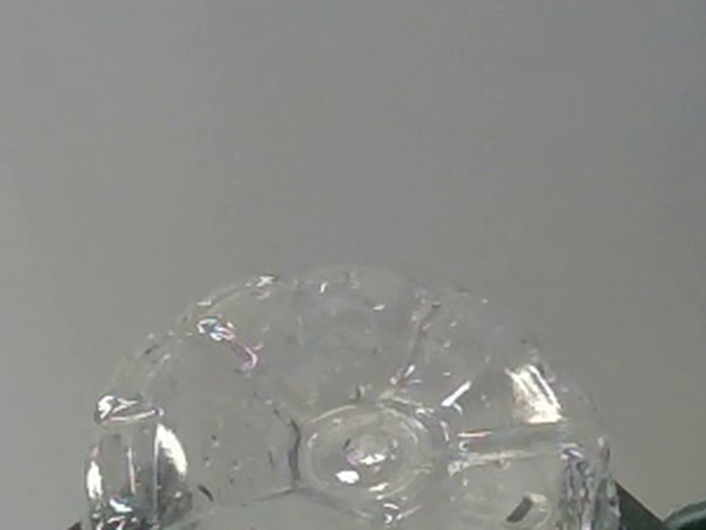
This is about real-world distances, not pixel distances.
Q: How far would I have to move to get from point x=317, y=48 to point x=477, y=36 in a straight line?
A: 7.4 centimeters
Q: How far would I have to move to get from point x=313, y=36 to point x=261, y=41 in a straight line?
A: 2.7 centimeters
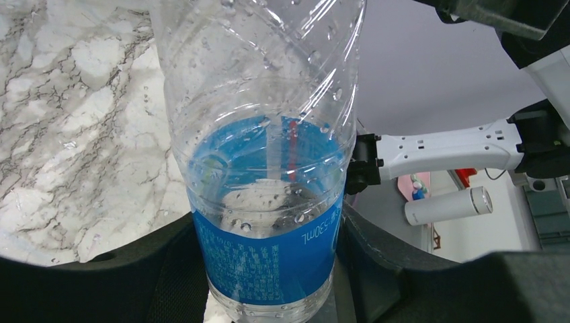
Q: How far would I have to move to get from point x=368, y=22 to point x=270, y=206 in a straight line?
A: 66.7 centimeters
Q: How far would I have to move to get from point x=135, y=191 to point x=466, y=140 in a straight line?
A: 45.1 centimeters
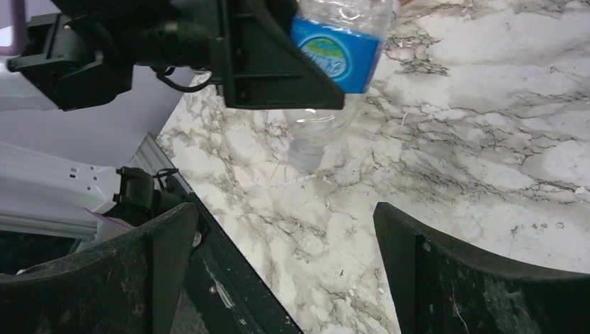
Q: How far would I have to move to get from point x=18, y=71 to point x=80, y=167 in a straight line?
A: 23.3 centimeters
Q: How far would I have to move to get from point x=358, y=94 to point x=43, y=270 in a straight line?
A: 22.1 centimeters
